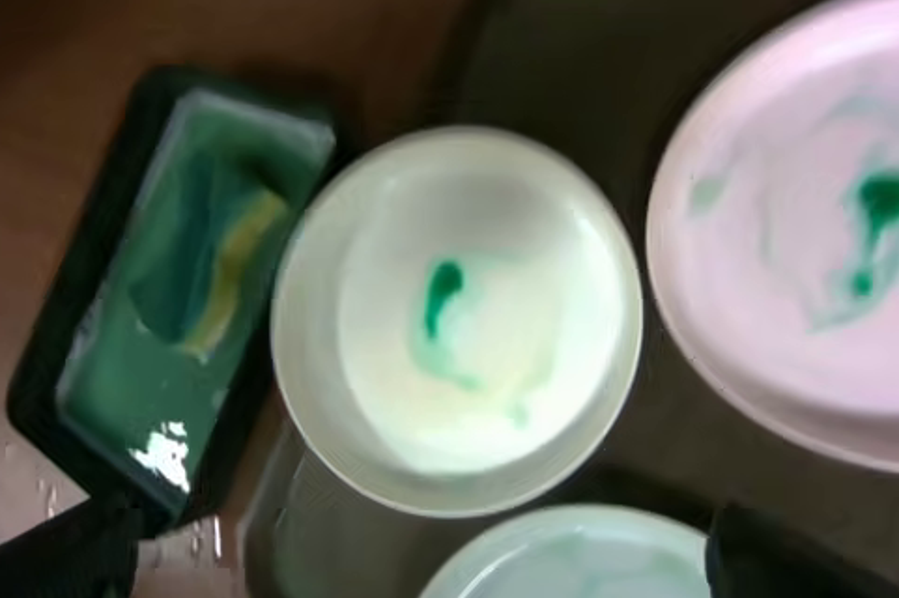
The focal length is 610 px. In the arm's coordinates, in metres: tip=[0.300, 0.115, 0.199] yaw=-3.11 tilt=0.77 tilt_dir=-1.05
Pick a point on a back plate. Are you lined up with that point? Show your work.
Back plate: pixel (858, 223)
Going straight down, the gripper lands at: (608, 476)
Offset right in the image ≈ 0.109 m
Offset up in the image ≈ 0.103 m
Image right, in the arm's axes = (cos(yaw), sin(yaw)) = (cos(-3.11), sin(-3.11)) = (-1.000, -0.032)
Image up, in the arm's axes = (-sin(yaw), cos(yaw)) = (0.032, -1.000)
Move = offset right · image right + offset up · image up = 0.109 · (-1.000, -0.032) + 0.103 · (0.032, -1.000) = (-0.106, -0.106) m
New position = tip + move = (0.300, 0.115) + (-0.106, -0.106) = (0.194, 0.009) m
Distance to move = √((-0.106)² + (-0.106)²) = 0.150 m
Lined up (within 0.02 m)? 0.150 ≥ 0.02, so no
